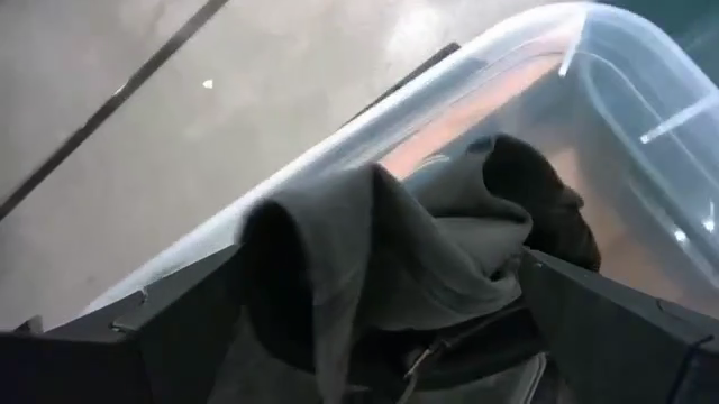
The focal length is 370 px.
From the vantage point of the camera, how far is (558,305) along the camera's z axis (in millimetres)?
89

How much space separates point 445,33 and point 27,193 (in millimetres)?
2042

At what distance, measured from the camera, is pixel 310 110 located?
1244 mm

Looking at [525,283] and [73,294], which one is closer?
[525,283]

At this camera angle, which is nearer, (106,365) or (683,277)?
(106,365)

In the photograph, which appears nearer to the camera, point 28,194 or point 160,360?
point 160,360

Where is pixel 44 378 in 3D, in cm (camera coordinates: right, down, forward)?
(-4.0, 2.2, 4.5)

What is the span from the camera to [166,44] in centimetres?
151.8

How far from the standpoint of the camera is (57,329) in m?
0.061

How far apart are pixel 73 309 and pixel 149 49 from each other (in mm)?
1166

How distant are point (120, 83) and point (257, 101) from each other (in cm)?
75.5

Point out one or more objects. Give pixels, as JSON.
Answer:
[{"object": "dark grey hat", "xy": [427, 225]}]

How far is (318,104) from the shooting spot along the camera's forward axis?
4.053 feet

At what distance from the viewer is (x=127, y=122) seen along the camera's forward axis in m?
1.557

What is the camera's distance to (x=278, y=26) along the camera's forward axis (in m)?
1.331

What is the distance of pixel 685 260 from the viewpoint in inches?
8.02

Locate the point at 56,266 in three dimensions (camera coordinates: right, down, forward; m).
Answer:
(-1.371, 0.276, 1.614)

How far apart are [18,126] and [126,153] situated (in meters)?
0.795
